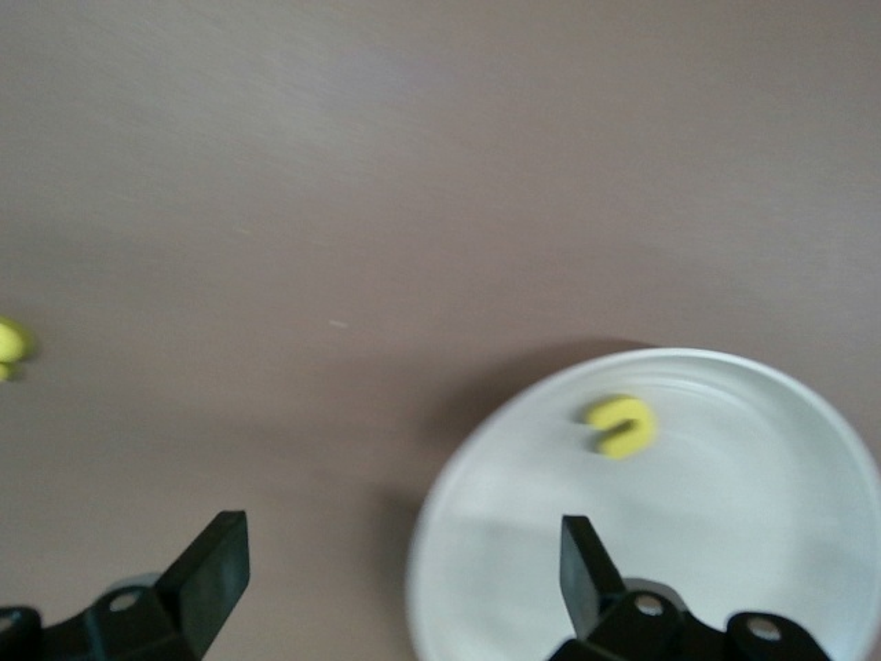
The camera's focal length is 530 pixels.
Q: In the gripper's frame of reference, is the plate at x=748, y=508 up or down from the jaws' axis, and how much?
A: Down: 27 millimetres.
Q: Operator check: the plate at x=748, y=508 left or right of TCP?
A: right
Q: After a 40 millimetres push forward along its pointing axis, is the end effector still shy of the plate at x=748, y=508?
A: Yes.
